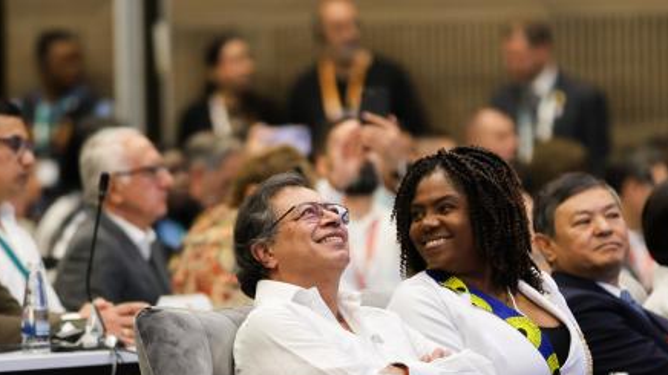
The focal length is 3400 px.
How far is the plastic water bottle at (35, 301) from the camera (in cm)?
940.9
